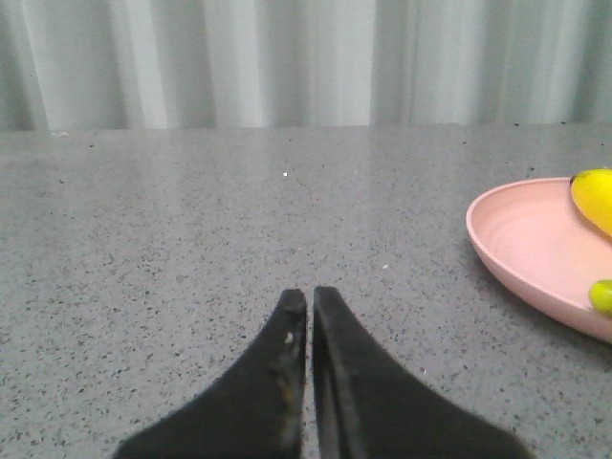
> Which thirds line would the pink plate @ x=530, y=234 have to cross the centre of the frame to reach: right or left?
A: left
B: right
A
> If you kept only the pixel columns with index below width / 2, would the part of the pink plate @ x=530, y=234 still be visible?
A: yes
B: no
B
